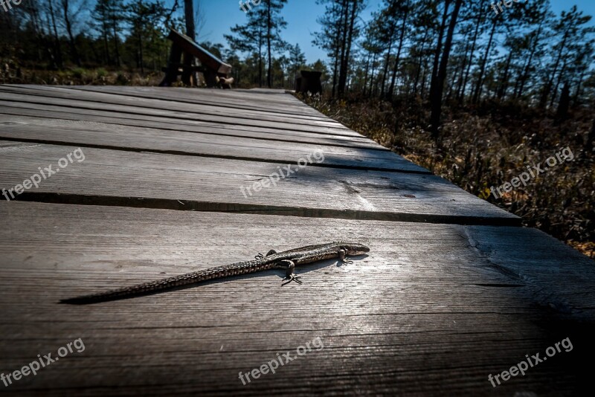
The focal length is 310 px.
Along the viewing direction, how far away is the lizard in cm? Just the number.
12.8
How long does the lizard measure from end to end in cm? Just the number.
13.0
